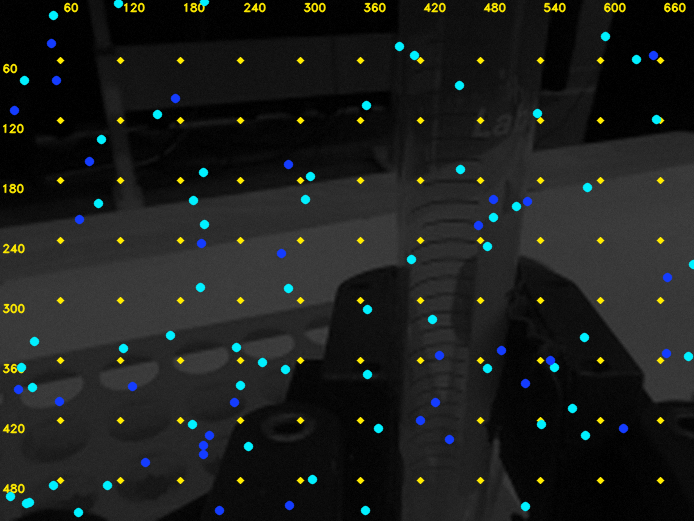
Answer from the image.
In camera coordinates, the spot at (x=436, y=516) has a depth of ninety-six millimetres.
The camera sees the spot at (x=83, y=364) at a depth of two hundred twelve millimetres.
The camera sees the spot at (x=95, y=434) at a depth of one hundred eighty-seven millimetres.
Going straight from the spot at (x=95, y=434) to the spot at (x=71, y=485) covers seventeen millimetres.
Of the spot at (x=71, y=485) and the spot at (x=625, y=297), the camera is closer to the spot at (x=71, y=485).
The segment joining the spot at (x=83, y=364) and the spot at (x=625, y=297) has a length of two hundred sixty-seven millimetres.
